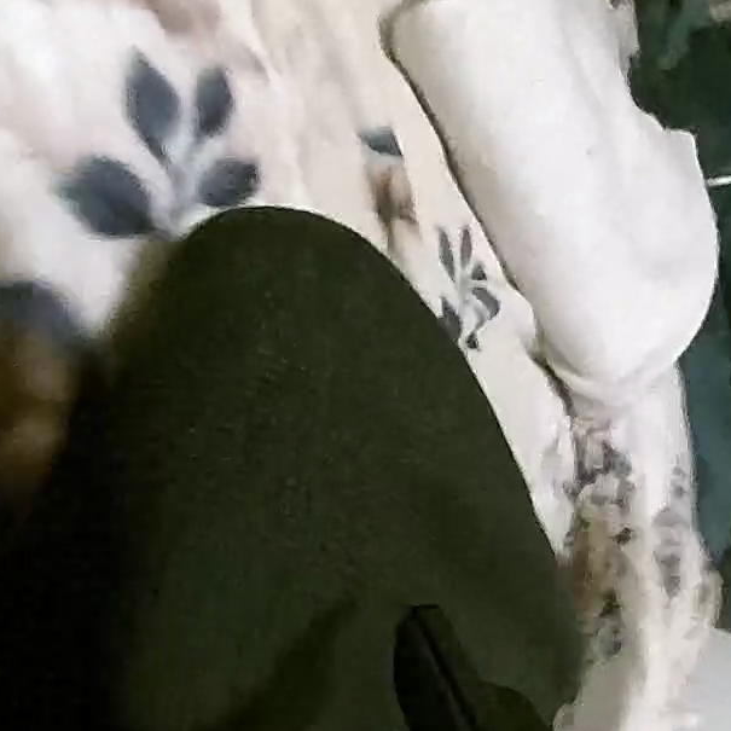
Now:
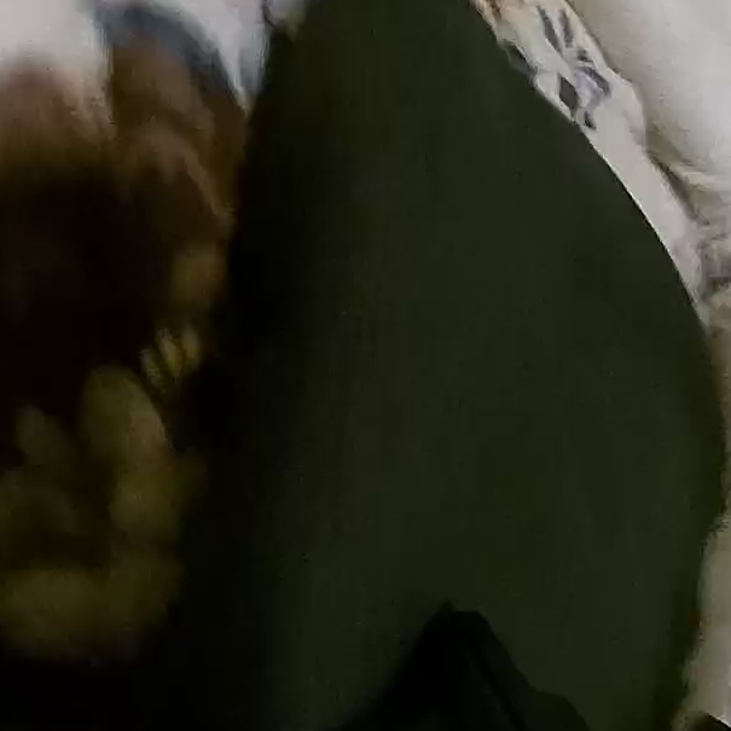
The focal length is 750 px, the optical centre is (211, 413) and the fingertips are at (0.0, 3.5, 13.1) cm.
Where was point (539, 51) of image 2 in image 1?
[427, 278]
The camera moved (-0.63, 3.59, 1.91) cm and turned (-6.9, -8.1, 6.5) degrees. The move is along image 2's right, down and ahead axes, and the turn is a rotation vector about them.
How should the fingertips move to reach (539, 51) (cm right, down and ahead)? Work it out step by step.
Match in image 1: (427, 278)
Lens distortion: too large to triangulate
Estimated depth ≈ 22.6 cm
Right of the camera ≈ 11.7 cm
Down from the camera ≈ -12.9 cm
Offset = (right, down, depth) - fingertips = (11.7, -12.9, 22.6) - (0.0, 3.5, 13.1) = (11.7, -16.4, 9.5) cm
Would closing now pinch that exact spot? no
